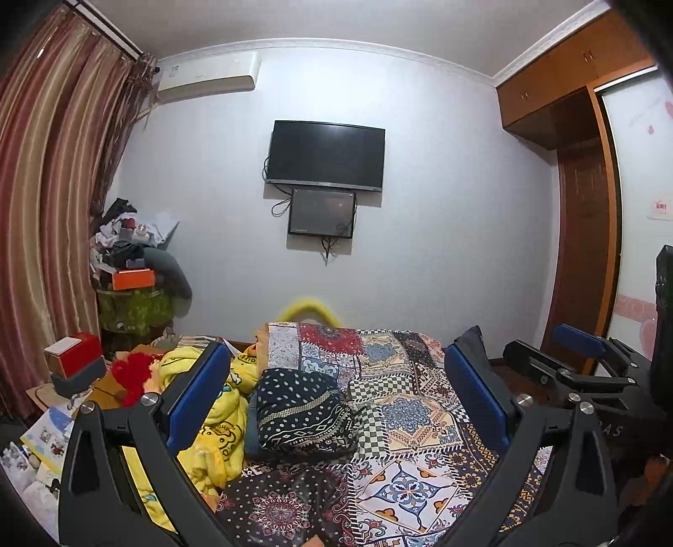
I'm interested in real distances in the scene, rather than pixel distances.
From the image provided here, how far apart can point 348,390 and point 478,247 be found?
1521 millimetres

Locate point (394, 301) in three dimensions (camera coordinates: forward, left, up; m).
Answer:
(1.705, -0.383, -0.204)

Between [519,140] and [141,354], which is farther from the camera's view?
[519,140]

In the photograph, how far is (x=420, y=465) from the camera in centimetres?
36.9

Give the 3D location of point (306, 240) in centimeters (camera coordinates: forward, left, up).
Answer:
(161.6, 20.0, 19.6)

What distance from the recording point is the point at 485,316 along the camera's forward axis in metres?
1.774

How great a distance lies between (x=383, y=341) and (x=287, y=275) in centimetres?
87.3

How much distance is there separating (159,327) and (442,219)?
2041 millimetres

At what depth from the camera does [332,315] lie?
5.481ft

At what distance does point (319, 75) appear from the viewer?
1.468 m

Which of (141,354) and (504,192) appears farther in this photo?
(504,192)

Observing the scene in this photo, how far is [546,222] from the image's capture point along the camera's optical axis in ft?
5.647

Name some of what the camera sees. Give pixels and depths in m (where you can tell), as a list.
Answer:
- cluttered green stand [134,303]: 1.135 m
- patchwork bed cover [404,399]: 0.586 m
- TV [326,155]: 1.492 m
- dark patterned garment [300,414]: 0.464 m
- wardrobe [584,261]
- red box [73,353]

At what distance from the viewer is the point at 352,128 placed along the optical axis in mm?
1479

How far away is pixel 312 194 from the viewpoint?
4.961ft

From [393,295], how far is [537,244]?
4.637ft

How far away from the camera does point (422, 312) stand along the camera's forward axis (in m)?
1.729

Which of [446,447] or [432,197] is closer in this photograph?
[446,447]
